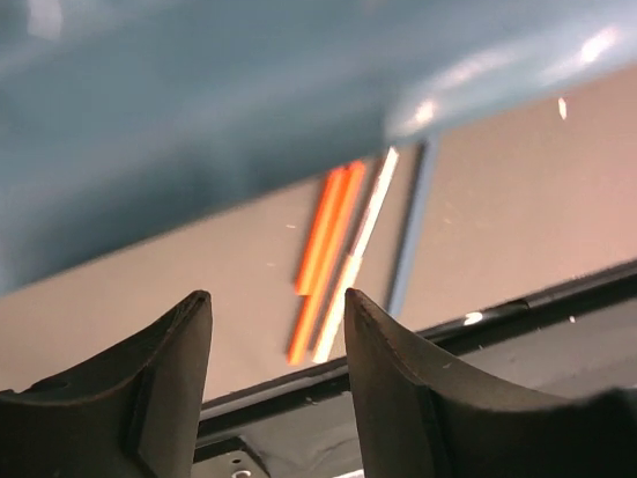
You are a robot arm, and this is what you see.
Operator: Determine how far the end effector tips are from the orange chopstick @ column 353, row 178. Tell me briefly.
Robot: Approximately 0.065 m.
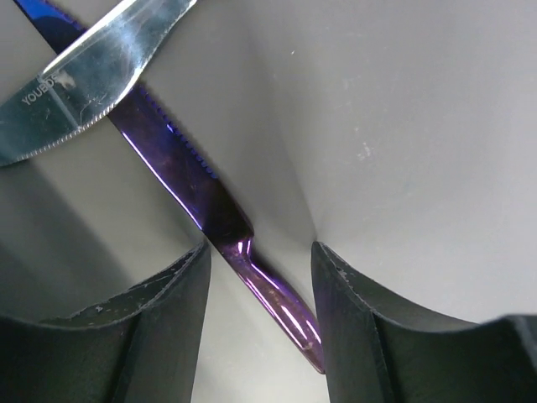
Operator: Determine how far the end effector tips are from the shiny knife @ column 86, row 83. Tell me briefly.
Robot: Approximately 0.093 m.
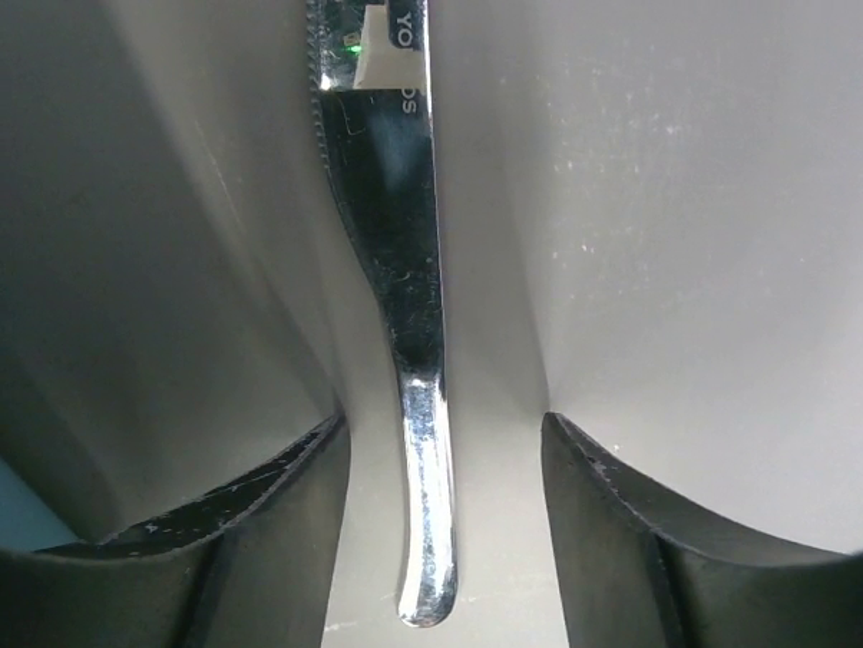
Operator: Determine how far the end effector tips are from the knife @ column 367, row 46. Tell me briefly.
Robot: Approximately 0.090 m.
